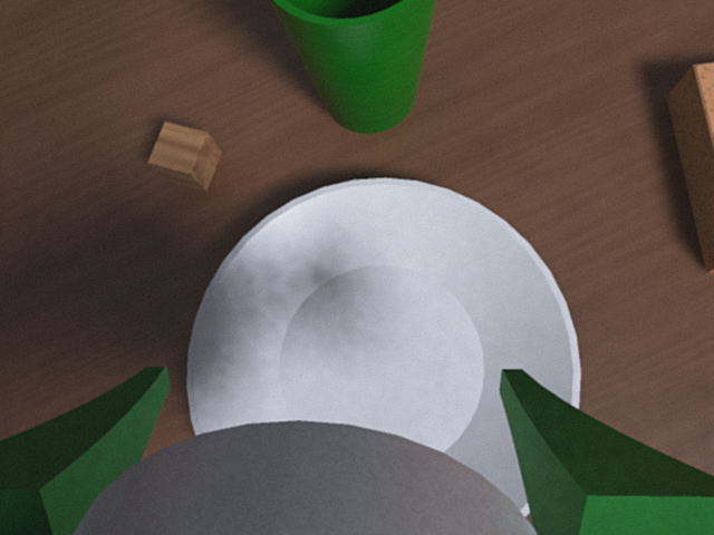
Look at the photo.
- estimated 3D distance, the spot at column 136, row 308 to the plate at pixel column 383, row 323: 0.125 meters.
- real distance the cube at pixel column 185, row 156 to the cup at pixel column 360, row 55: 0.108 meters.
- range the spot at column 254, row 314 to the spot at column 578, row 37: 0.220 meters.
